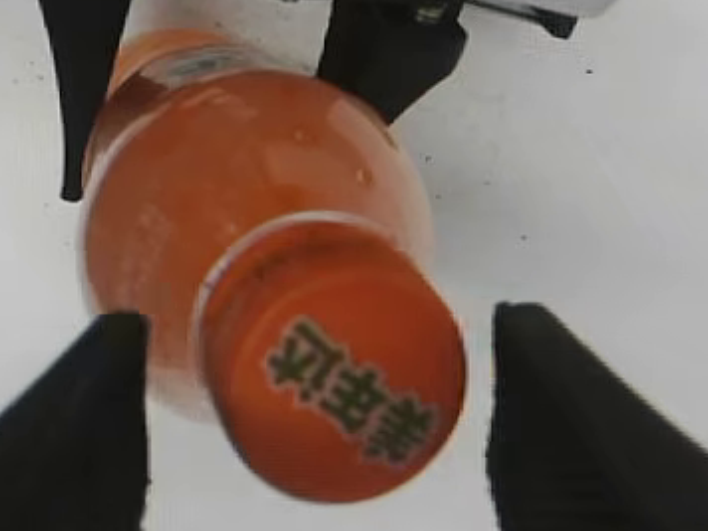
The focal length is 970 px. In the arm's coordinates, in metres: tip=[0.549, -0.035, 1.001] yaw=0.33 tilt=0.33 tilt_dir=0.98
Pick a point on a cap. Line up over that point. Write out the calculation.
Cap: pixel (335, 380)
Going straight down, the gripper lands at: (325, 386)
Error right in the image ≈ -0.003 m
Error up in the image ≈ 0.006 m
Image right, in the arm's axes = (cos(yaw), sin(yaw)) = (cos(0.33), sin(0.33)) = (0.946, 0.324)
Image up, in the arm's axes = (-sin(yaw), cos(yaw)) = (-0.324, 0.946)
Move = error right * image right + error up * image up = -0.003 * (0.946, 0.324) + 0.006 * (-0.324, 0.946) = (-0.005, 0.005) m
New position = tip + move = (0.549, -0.035) + (-0.005, 0.005) = (0.544, -0.030) m
Length of the move = sqrt((-0.005)^2 + 0.005^2) = 0.007 m
Lined up already (within 0.02 m)? 0.007 < 0.02, so yes
